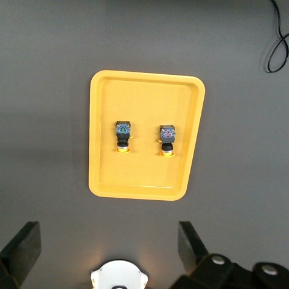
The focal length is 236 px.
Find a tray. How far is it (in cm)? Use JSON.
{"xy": [137, 179], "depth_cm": 65.7}
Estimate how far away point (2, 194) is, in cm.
68.2
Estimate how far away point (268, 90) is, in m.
0.566
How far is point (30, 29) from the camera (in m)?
0.525
